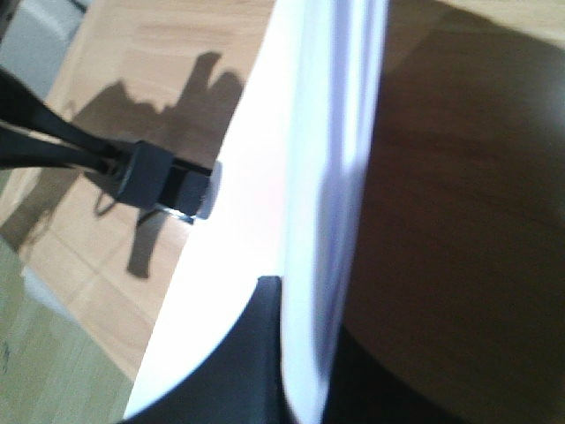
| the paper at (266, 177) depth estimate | 23.2 cm |
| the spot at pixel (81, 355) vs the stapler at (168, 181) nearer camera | the stapler at (168, 181) |
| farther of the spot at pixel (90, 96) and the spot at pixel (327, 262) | the spot at pixel (90, 96) |
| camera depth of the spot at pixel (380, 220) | 21.2 cm |
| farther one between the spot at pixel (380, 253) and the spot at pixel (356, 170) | the spot at pixel (380, 253) |
